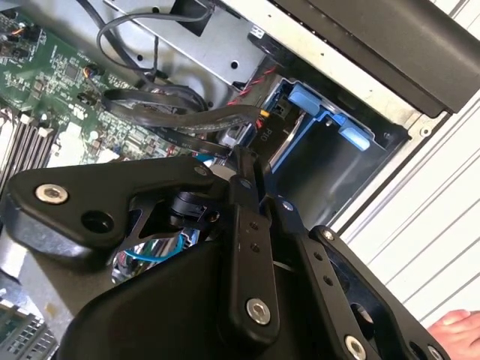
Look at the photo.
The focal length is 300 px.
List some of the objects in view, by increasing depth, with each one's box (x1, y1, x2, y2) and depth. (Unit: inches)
black cable: [96, 4, 214, 68]; 7.8 in
red wire: [227, 66, 276, 106]; 8.2 in
black cable: [76, 0, 208, 111]; 11.2 in
green circuit board: [0, 14, 170, 166]; 11.6 in

